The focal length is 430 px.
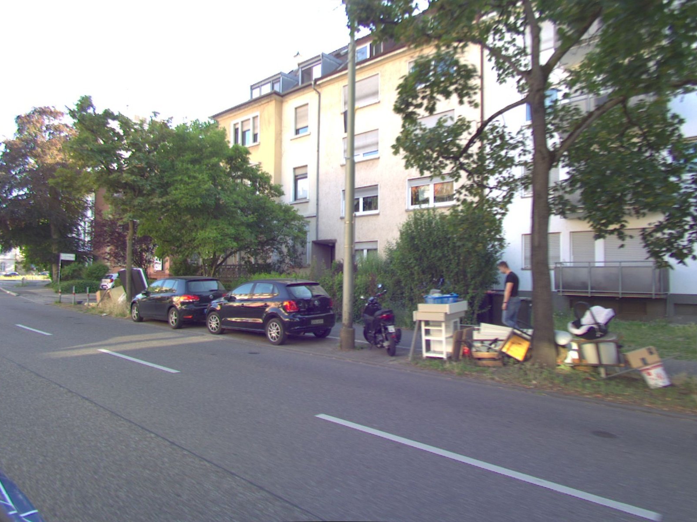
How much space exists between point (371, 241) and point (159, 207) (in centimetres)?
1015

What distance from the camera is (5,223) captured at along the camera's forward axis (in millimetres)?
38141

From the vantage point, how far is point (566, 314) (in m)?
15.9

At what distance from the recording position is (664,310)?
14.2 meters

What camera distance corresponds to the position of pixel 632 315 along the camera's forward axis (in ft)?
48.4

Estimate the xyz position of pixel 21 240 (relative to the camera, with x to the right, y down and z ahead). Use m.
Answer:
(-30.87, -1.89, 40.28)

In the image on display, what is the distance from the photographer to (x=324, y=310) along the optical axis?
1010cm

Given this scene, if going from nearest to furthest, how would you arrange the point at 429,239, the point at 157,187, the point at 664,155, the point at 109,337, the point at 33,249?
1. the point at 664,155
2. the point at 109,337
3. the point at 429,239
4. the point at 157,187
5. the point at 33,249

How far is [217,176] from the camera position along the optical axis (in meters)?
17.3

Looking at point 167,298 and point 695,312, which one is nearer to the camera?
point 167,298

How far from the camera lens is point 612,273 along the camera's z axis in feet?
48.7

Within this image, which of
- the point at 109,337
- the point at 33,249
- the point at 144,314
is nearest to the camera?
the point at 109,337

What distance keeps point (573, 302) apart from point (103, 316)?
1736cm

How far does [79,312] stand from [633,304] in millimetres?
21100

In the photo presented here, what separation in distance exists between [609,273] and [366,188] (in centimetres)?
1139

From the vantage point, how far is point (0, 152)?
38.3 m

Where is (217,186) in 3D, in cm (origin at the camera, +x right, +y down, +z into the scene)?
(-535, -294, 1757)

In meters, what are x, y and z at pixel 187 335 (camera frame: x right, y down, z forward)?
(-4.35, 1.95, 11.65)

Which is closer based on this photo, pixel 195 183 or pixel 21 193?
pixel 195 183

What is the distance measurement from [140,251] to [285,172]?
938 centimetres

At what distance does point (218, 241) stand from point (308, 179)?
31.0 feet

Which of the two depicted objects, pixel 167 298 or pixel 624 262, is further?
pixel 624 262

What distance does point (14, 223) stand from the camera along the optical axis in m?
38.8
